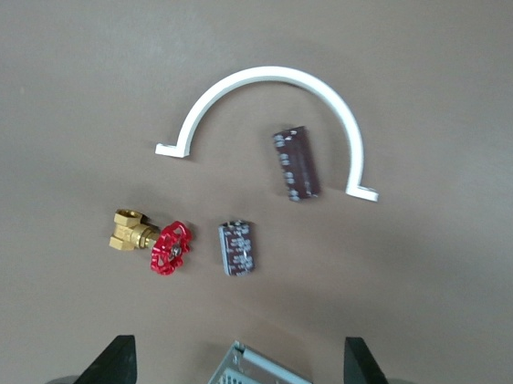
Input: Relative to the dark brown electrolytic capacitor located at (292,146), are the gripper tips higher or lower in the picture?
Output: lower
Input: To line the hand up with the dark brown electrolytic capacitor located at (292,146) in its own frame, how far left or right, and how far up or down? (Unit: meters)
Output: 0.036 to the right, 0.115 up
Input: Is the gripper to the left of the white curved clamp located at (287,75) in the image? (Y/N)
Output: Y
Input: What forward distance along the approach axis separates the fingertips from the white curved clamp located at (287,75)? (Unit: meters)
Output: 0.144
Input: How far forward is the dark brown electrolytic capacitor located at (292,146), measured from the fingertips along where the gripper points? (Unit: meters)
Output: 0.147
